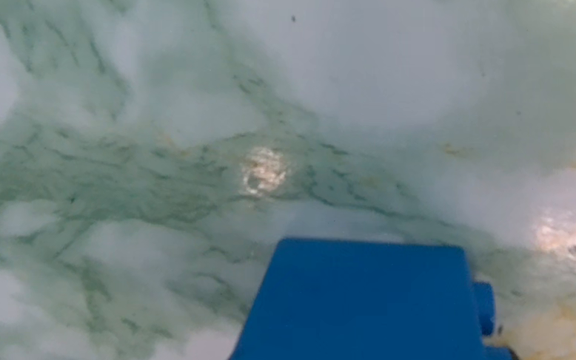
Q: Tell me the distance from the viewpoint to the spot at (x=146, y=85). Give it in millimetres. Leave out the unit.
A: 105
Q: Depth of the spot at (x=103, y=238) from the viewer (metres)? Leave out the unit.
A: 0.123
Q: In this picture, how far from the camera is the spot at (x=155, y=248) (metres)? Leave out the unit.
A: 0.121
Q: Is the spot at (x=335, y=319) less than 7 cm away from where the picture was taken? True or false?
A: False.
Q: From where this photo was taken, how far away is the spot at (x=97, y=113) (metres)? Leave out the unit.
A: 0.111
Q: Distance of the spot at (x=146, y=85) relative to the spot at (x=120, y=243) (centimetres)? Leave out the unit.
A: 3.6
